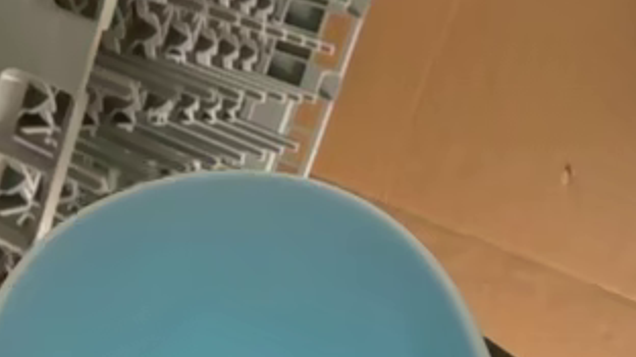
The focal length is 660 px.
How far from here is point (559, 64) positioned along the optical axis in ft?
2.775

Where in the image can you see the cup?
(229,347)

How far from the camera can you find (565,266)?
864 mm

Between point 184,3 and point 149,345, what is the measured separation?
14.08 inches

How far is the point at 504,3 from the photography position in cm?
85.3

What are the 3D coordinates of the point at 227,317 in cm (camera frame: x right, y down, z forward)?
(-1.3, 1.9, 9.0)

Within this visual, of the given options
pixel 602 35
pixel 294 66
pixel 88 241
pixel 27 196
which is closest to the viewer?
pixel 88 241

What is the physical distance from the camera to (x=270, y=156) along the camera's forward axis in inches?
28.47

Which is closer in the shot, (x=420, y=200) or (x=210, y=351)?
(x=210, y=351)

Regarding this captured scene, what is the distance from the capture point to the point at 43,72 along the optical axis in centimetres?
28.0

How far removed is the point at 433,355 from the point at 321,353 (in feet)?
0.047

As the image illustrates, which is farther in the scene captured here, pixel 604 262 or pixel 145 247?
pixel 604 262

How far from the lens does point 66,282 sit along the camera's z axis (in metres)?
0.083

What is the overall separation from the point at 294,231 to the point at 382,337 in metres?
0.018

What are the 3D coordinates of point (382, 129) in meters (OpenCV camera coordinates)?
(0.080, -0.066, 0.897)

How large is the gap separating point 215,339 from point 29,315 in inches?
0.97

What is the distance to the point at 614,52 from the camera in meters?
0.832

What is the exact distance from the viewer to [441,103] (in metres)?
0.879
